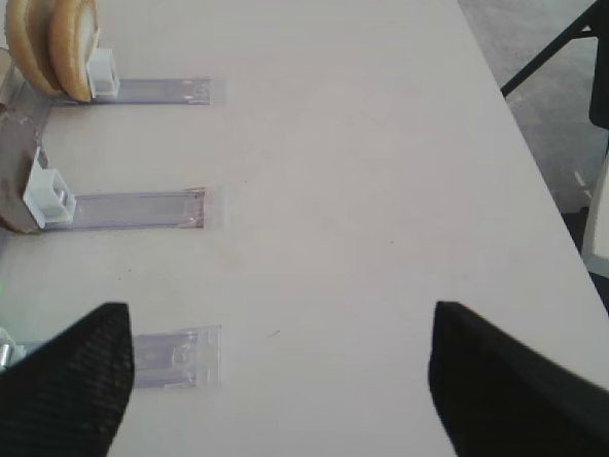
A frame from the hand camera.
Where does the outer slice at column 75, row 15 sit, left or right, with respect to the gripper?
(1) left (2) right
(1)
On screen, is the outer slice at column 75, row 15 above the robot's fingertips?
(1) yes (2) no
(1)
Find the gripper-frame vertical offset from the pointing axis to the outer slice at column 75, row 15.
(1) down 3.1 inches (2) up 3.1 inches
(2)
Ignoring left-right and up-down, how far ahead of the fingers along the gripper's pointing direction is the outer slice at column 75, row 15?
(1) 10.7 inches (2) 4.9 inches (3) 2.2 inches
(1)
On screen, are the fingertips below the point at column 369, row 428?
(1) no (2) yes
(1)
